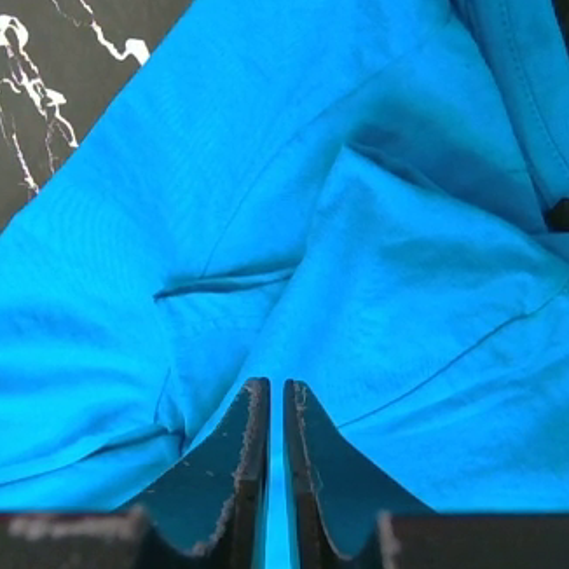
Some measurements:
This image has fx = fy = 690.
Operator: Question for the scene: gripper goes 0.04 m ahead in its facing direction — is the blue cloth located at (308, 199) still beyond it?
Robot: yes
Operator: does the gripper's pointing line pass within 0.05 m of the blue cloth
Robot: yes
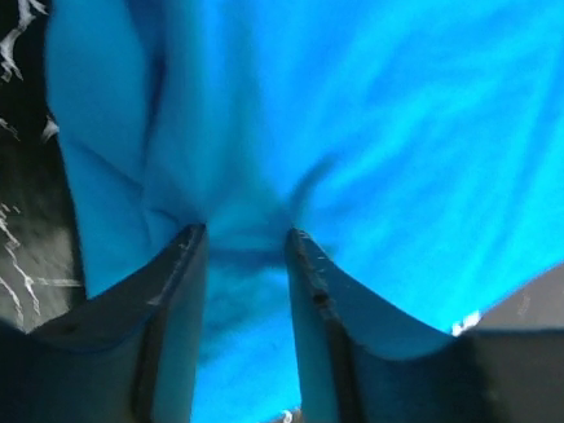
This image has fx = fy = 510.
Operator: Question for the scene: gripper goes 0.03 m ahead in its facing direction — is the blue cloth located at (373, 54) still beyond it?
Robot: yes
Operator: does the gripper's pointing line pass within 0.03 m of the blue cloth
Robot: no
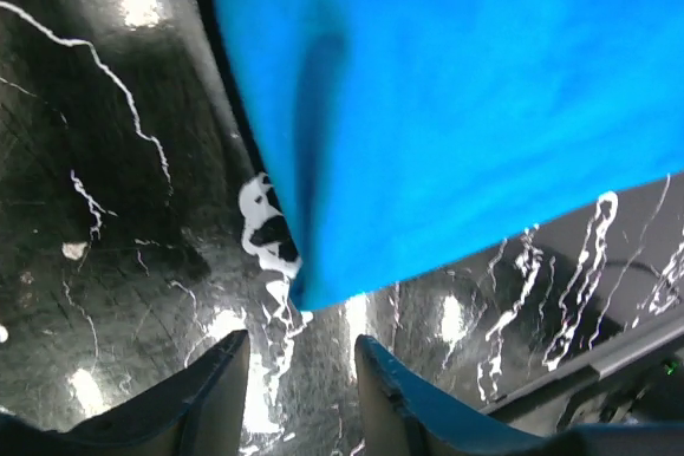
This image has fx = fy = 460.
Operator: Question for the scene: gripper goes 0.03 m ahead in its facing direction — is the blue cloth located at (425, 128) still beyond it?
Robot: yes
